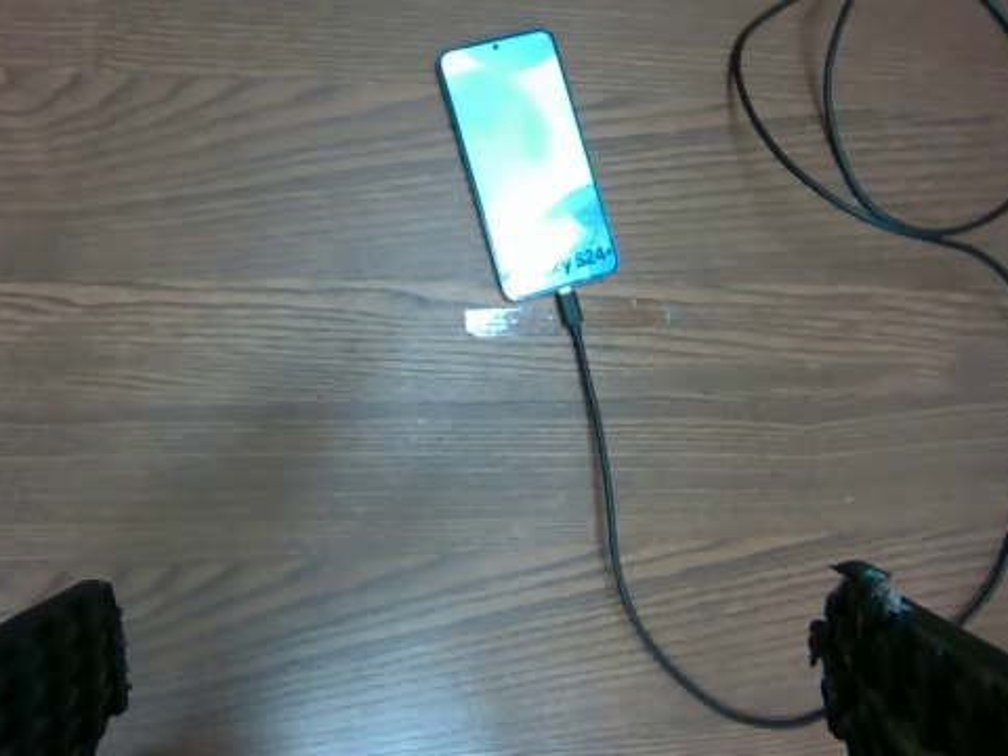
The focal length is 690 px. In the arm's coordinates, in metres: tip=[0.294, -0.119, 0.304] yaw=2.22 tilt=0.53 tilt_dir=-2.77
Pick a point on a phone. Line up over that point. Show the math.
Phone: pixel (505, 85)
Where the gripper would land: (365, 461)
Gap right in the picture ≈ 0.079 m
Gap up in the picture ≈ 0.229 m
Picture right, in the arm's axes = (cos(yaw), sin(yaw)) = (cos(2.22), sin(2.22)) = (-0.605, 0.797)
Picture up, in the arm's axes = (-sin(yaw), cos(yaw)) = (-0.797, -0.605)
Move = gap right × picture right + gap up × picture up = 0.079 × (-0.605, 0.797) + 0.229 × (-0.797, -0.605) = (-0.230, -0.076) m
Target = tip + move = (0.294, -0.119) + (-0.230, -0.076) = (0.064, -0.195) m
Distance to move = √((-0.230)² + (-0.076)²) = 0.242 m
Lined up before moving (within 0.02 m)? 0.242 ≥ 0.02, so no
